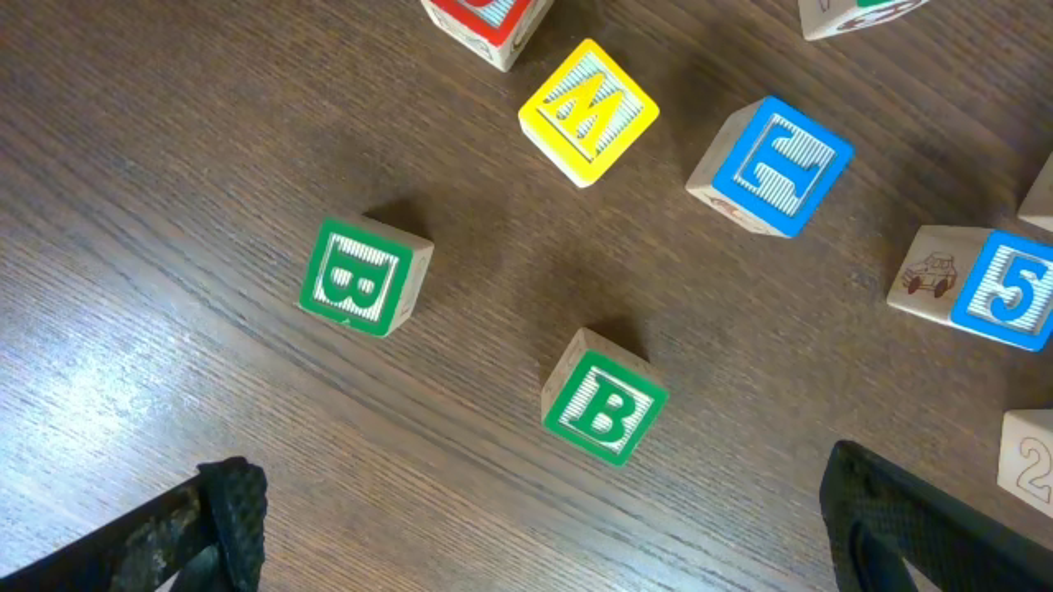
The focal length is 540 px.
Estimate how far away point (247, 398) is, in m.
0.205
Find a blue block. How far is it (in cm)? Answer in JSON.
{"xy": [1004, 306], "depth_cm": 15.6}
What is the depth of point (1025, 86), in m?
0.175
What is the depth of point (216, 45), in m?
0.185
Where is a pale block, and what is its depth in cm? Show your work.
Position in the image: (1025, 459)
Edge pixels: (1025, 411), (1025, 500)
Size in pixels = 500 - 411 = 89 px
Actual size ≈ 3.2 cm
Depth = focal length · actual size / size in pixels = 540 · 3.2 / 89 = 19.4 cm
